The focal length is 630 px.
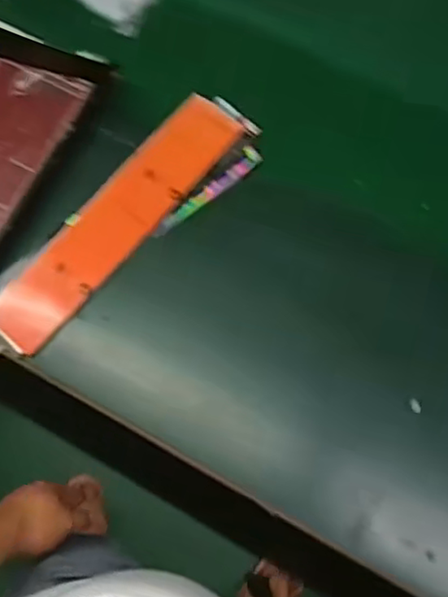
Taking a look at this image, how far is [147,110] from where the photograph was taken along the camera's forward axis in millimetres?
982

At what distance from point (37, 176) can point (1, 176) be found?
0.137 feet

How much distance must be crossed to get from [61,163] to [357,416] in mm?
608

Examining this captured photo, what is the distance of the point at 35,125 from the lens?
722mm

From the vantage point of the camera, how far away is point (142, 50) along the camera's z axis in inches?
37.54

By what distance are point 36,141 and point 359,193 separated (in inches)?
21.08

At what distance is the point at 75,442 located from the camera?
1.619 metres

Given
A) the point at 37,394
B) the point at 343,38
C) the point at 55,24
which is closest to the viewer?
the point at 55,24

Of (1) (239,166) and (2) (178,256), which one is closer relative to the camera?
(1) (239,166)

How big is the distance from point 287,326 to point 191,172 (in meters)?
0.402

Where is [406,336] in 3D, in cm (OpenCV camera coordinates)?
(27.9, 5.9, 99.9)

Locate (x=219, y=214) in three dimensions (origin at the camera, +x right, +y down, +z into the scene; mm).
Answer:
(-9, -141, 1057)

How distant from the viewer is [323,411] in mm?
1049

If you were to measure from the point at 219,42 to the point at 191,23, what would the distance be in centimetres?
5.2

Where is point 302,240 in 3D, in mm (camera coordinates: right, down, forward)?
(127, -97, 1060)

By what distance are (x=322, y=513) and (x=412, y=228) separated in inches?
18.60

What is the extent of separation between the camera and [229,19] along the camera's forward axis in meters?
0.965

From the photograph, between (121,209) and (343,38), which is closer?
(121,209)

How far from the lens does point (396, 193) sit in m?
1.009

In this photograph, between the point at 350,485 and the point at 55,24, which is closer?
the point at 55,24

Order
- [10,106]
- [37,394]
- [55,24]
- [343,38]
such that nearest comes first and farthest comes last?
[10,106] < [55,24] < [343,38] < [37,394]

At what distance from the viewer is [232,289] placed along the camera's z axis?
1077 millimetres

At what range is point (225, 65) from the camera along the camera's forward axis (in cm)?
99.3
